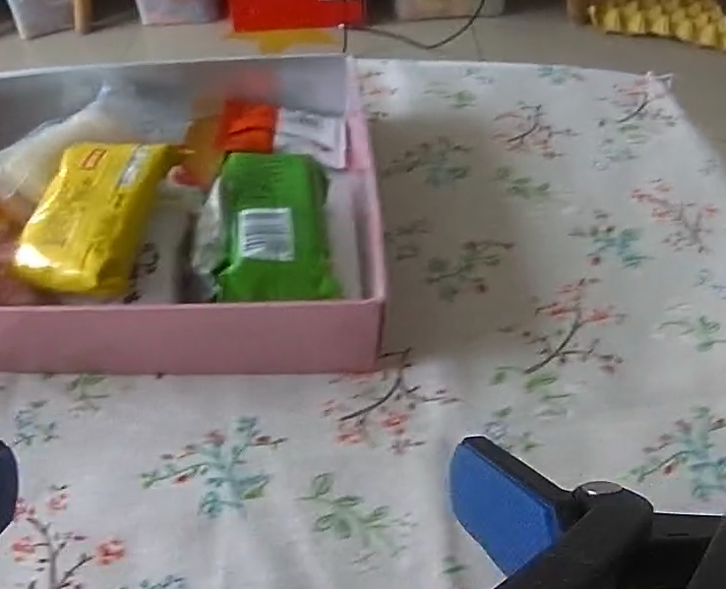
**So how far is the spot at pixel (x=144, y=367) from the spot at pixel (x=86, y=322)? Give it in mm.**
~37 millimetres

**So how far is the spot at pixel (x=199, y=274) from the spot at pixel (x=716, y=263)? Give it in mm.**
~265 millimetres

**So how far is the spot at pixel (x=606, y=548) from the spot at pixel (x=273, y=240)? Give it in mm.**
~240 millimetres

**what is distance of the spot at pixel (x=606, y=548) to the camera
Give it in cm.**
~7.9 centimetres

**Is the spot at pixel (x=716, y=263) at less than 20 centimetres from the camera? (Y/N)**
N

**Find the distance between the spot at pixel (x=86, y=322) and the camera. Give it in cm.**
~27.9 centimetres

